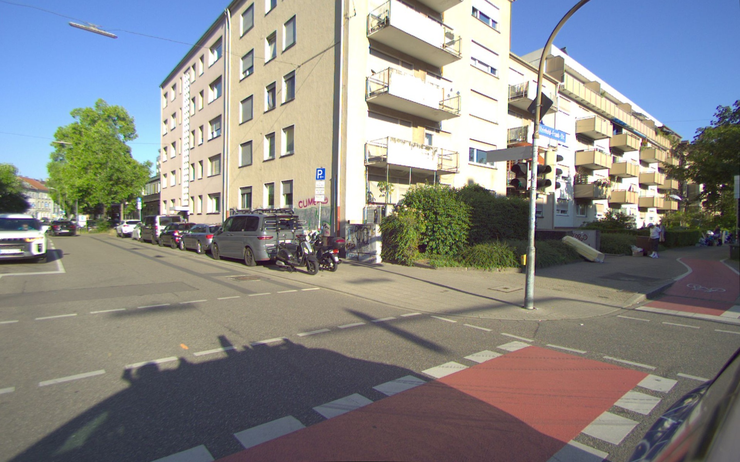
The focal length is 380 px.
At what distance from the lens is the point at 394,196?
722 inches

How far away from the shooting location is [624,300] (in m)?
8.43

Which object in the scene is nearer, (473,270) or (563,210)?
(473,270)

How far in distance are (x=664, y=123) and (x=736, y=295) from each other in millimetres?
49748

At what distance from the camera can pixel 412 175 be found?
62.3 ft

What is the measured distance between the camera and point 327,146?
17458 millimetres

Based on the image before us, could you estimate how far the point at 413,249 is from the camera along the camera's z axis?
13.8 metres

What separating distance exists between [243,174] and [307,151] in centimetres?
781

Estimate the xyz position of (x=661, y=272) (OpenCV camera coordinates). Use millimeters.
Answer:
(9793, 1445, 12614)

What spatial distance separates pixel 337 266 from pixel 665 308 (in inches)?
345

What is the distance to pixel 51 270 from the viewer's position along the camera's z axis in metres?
11.7

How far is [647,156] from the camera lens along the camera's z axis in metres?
45.5

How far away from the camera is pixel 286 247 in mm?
11999

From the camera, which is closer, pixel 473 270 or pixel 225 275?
pixel 225 275

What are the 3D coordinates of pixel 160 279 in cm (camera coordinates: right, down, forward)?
(-533, 134, 996)

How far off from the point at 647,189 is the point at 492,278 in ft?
156

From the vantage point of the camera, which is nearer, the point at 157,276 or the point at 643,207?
the point at 157,276

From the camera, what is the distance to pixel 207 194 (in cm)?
2991

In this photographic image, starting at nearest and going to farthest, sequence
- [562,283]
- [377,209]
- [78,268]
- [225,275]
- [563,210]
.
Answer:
[562,283], [225,275], [78,268], [377,209], [563,210]

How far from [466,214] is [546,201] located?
716 inches

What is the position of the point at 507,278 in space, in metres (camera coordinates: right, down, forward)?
(4.08, 1.42, 10.97)

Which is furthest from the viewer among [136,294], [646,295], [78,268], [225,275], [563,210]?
[563,210]

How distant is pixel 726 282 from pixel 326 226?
1381cm
